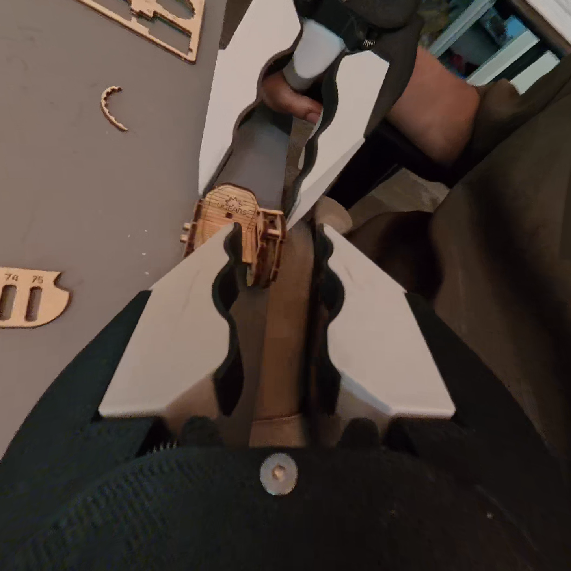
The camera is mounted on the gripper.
[request] Checking: how far is the grey table at (29, 165) from my camera right now? No need to be exact.
[reply] 0.13 m
[request] Camera-to-small wooden sub-assembly at (230, 211) range? No need to be exact.
[reply] 0.15 m
[request] Is the spot at pixel (315, 305) at a shallower depth than the spot at pixel (201, 346)?
[reply] No
[request] Are the camera and the spot at pixel (182, 390) less than 0.03 m apart?
[reply] No
[request] what is distance of the spot at pixel (279, 353) to the camera
No need to be exact.
[reply] 0.21 m
[request] Which object lies further away from the lens, the spot at pixel (301, 266) or the spot at pixel (395, 137)?
[reply] The spot at pixel (395, 137)
